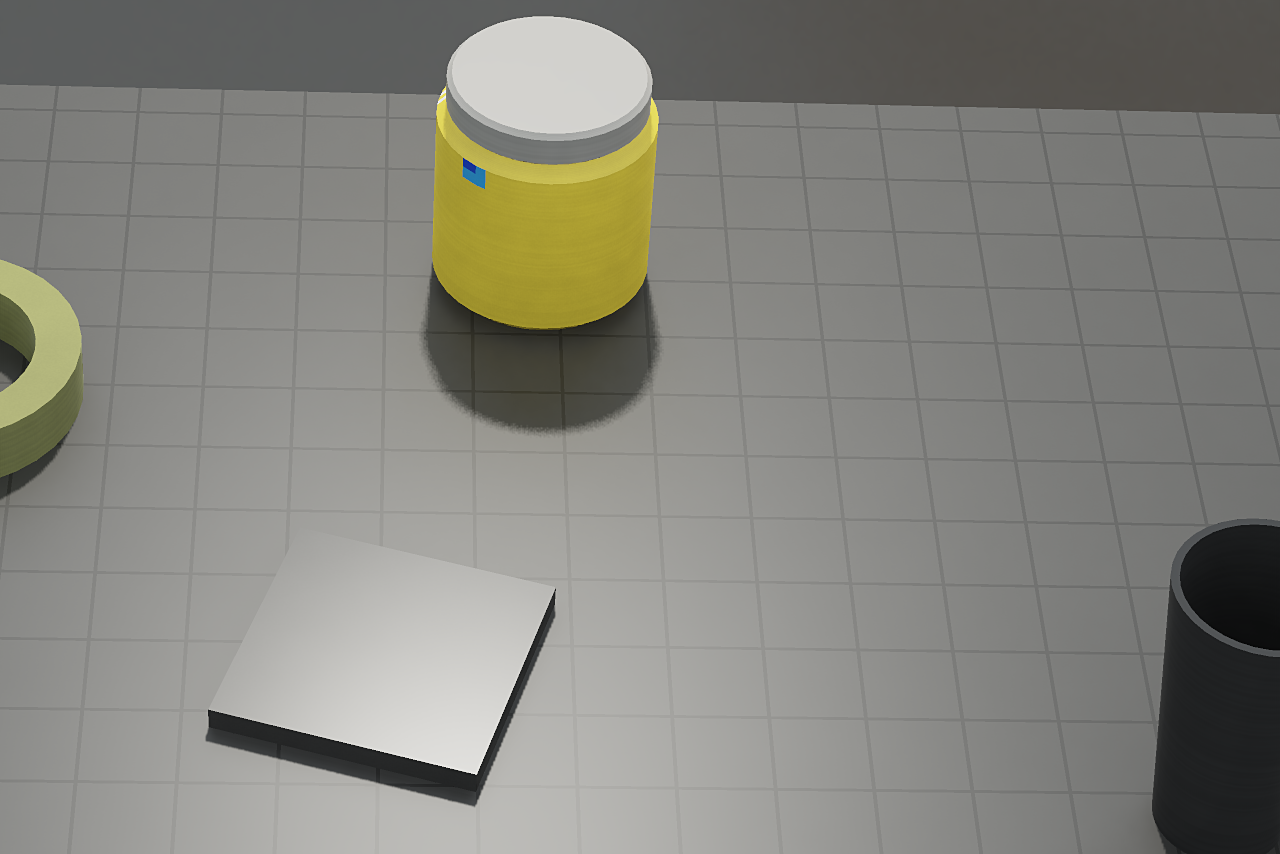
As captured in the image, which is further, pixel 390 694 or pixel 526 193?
pixel 526 193

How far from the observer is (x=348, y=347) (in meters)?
1.520

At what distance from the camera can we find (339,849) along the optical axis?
132.4cm

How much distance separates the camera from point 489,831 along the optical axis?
1334 millimetres

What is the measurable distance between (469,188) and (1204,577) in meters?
0.343

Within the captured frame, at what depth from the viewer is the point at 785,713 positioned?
4.544 feet

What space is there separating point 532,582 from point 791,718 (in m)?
0.109

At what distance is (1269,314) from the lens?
1568 mm

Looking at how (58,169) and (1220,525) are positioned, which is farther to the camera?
(58,169)

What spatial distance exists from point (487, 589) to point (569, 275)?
0.157 metres

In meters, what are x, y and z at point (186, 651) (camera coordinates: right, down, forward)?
(-0.162, 0.080, 1.390)

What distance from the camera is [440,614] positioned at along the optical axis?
55.10 inches

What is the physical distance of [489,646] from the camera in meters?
1.389

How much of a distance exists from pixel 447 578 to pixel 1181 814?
279 mm

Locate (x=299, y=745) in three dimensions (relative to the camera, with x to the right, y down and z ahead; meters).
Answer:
(-0.119, 0.111, 1.357)

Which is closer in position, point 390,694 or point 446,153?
point 390,694

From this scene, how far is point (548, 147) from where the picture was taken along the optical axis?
147.1cm

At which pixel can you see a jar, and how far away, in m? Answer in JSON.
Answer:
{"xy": [544, 173], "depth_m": 1.478}
